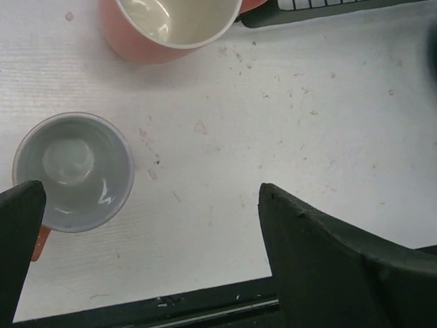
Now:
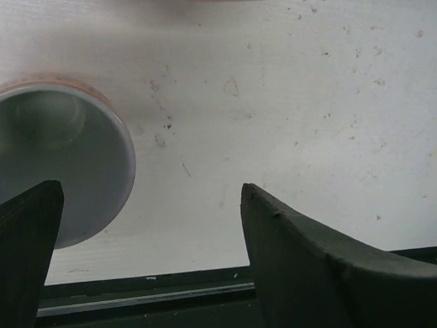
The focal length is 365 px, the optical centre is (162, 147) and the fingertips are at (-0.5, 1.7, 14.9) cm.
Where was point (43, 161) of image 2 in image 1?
[63, 196]
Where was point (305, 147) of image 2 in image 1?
[268, 169]
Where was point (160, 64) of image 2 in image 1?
[144, 116]
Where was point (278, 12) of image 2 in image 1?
[224, 71]
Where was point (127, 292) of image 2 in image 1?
[142, 324]
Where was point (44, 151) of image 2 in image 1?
[64, 189]
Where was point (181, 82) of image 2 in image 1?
[162, 128]
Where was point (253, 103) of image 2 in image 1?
[219, 138]
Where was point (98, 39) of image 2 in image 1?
[98, 103]
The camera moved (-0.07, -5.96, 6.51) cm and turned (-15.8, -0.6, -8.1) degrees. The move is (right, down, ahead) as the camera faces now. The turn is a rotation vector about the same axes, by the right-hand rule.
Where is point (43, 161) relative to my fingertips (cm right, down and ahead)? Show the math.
In image 1: (63, 196)
Lens distortion: small
Without the rotation = (63, 196) rotated by (15.8, 0.6, 8.1) degrees = (68, 81)
Disparity in y = 81 - 161 = -80 px
Pixels from centre = 81 - 147 = -66 px
Depth = (focal length * move down - pixels from centre * move ahead) / disparity = (365 * (-5.96) - (-66) * 6.51) / (-80) = (-2175.4 - (-429.66)) / (-80) = -1745.74 / (-80) = 21.8 cm
Right of the camera = (x - centre x) * depth / focal length = (43 - 162) * 21.8 / 365 = -7.1 cm
Down from the camera = (y - centre y) * depth / focal length = (161 - 147) * 21.8 / 365 = 0.8 cm
From the fingertips = (right, down, depth) - fingertips = (-7.1, 0.8, 21.8) - (-0.5, 1.7, 14.9) = (-6.6, -0.9, 6.9) cm
Between the fingers? no
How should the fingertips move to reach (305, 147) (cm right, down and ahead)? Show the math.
In image 1: (268, 169)
Lens distortion: small
Without the rotation = (268, 169) rotated by (15.8, 0.6, 8.1) degrees = (277, 83)
Disparity in y = 83 - 147 = -64 px
Pixels from centre = 83 - 147 = -64 px
Depth = (focal length * move down - pixels from centre * move ahead) / disparity = (365 * (-5.96) - (-64) * 6.51) / (-64) = (-2175.4 - (-416.64)) / (-64) = -1758.76 / (-64) = 27.5 cm
Right of the camera = (x - centre x) * depth / focal length = (305 - 162) * 27.5 / 365 = 10.8 cm
Down from the camera = (y - centre y) * depth / focal length = (147 - 147) * 27.5 / 365 = 0.0 cm
From the fingertips = (right, down, depth) - fingertips = (10.8, 0.0, 27.5) - (-0.5, 1.7, 14.9) = (11.3, -1.7, 12.6) cm
Between the fingers? no
